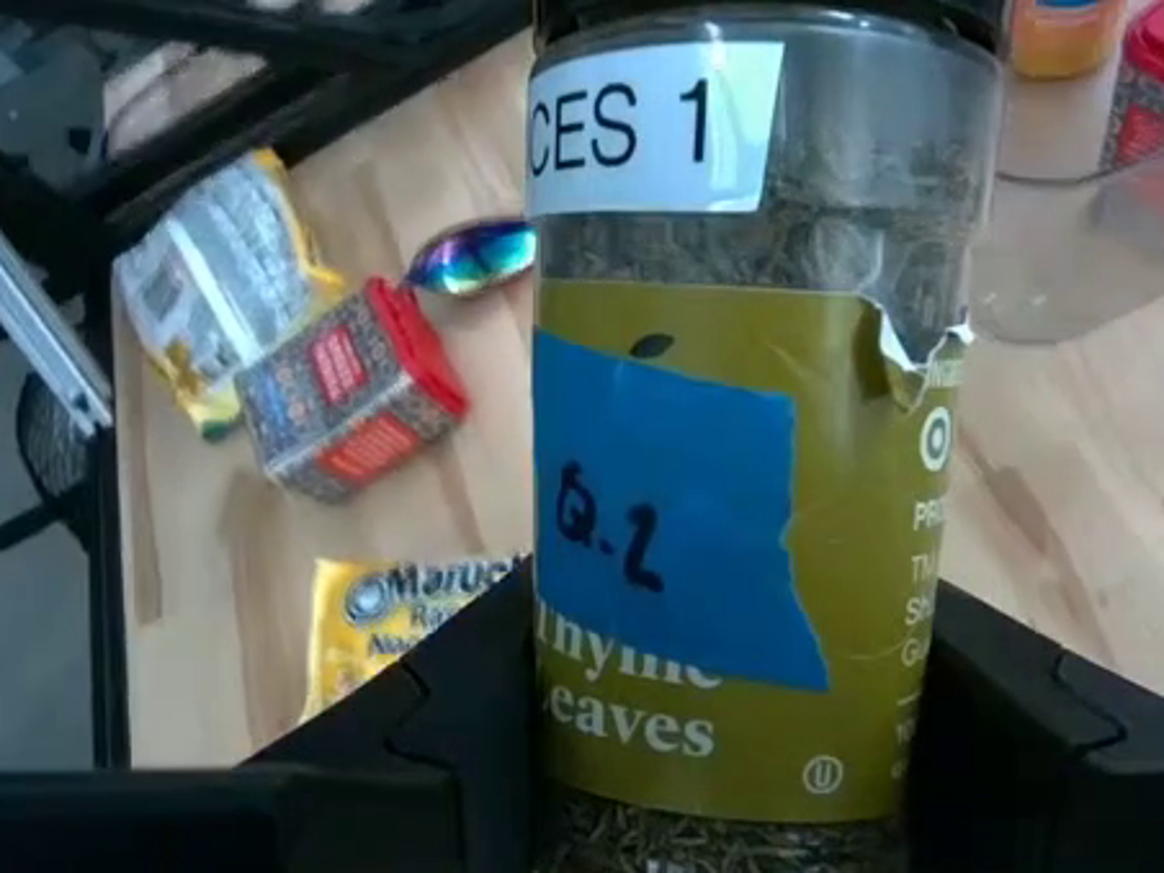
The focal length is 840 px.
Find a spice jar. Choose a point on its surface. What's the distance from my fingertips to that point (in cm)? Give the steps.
Where the fingertips would meet: at (721, 597), depth ≈ 10.9 cm
Spice jar: at (766, 135), depth ≈ 6.2 cm
Ahead = object depth - fingertip depth = 6.2 - 10.9 = -4.7 cm
Right of the fingertips ≈ -0.1 cm
Down from the fingertips ≈ -4.2 cm
Distance = √(ahead² + right² + down²) = √((-4.7)² + (-0.1)² + (-4.2)²) = 6.3 cm
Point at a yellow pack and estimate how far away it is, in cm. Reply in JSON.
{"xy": [382, 601], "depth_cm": 31.2}
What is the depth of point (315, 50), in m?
0.44
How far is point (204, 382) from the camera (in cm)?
40.8
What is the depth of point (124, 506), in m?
0.43
